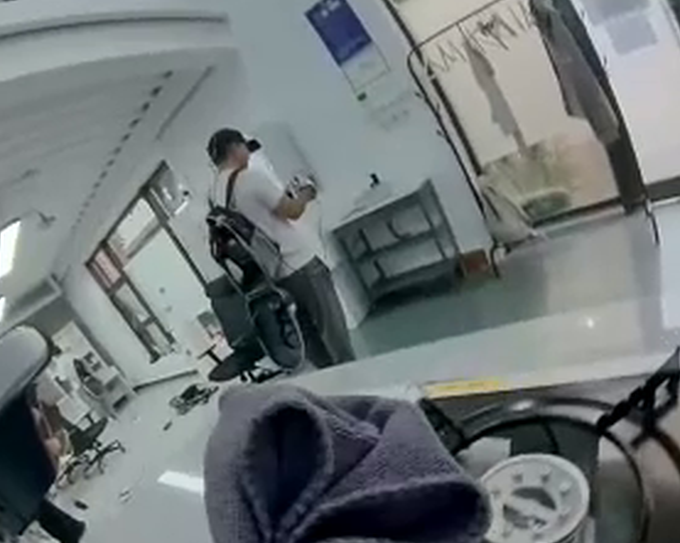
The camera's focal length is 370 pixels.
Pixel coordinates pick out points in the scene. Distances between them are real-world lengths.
| distance from point (185, 219) to point (285, 114) | 1.23 m |
| depth at point (285, 114) | 2.84 m |
| distance from camera to point (268, 52) | 2.66 m |
| estimated depth of point (413, 340) | 2.20 m |
| point (126, 296) / point (268, 52) distance | 3.76 m |
| lens-to-point (452, 160) distance | 2.52 m |
